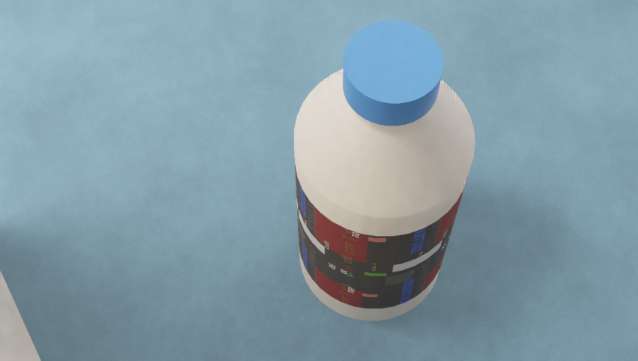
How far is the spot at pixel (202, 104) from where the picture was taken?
17.6 inches

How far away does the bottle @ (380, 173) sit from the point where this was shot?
11.8 inches

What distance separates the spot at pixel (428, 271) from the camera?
14.6 inches

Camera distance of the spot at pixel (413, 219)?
12.3 inches

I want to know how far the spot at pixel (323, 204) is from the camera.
12.5 inches

